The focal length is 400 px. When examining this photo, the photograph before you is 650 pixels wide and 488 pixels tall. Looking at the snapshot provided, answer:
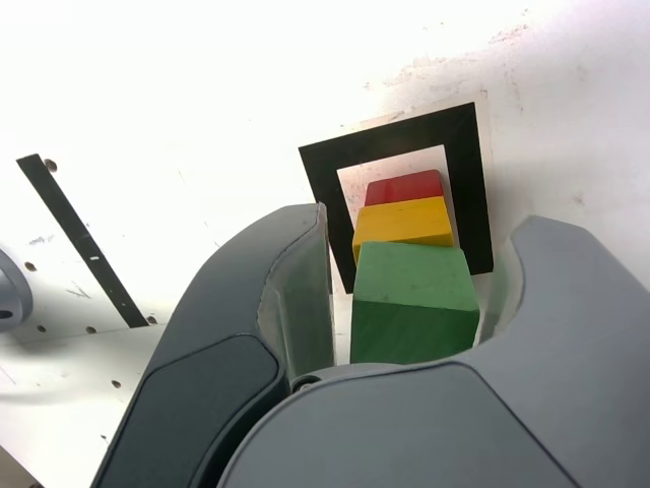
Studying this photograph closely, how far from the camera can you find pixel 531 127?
7.97 inches

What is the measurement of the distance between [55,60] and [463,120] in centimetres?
23.1

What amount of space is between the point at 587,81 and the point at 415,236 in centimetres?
12.0

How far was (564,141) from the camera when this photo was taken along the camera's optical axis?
0.667ft

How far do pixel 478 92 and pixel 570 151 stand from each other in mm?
58

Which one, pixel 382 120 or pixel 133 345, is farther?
pixel 133 345

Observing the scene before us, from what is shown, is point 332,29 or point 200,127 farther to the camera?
point 200,127

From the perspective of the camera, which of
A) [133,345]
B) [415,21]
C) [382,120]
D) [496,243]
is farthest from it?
[133,345]

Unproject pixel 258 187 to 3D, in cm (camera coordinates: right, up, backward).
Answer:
(-3.9, 3.5, -24.5)

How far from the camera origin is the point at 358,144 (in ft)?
0.73

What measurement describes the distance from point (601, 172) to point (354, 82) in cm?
13.9

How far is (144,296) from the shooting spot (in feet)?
1.01

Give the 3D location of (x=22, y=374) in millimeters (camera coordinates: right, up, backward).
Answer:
(-296, -129, -388)

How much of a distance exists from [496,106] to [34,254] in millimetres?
338

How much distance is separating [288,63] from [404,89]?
62 millimetres

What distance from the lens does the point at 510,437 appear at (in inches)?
2.01

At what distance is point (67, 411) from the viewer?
16.10 inches

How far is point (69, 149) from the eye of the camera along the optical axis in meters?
0.25

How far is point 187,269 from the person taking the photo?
287mm

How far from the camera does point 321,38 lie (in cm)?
19.8

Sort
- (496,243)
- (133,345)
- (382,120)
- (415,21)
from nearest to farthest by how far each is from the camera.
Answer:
(415,21), (382,120), (496,243), (133,345)

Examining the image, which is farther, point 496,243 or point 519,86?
point 496,243

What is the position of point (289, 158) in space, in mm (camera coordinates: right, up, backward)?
(-19, 50, -232)
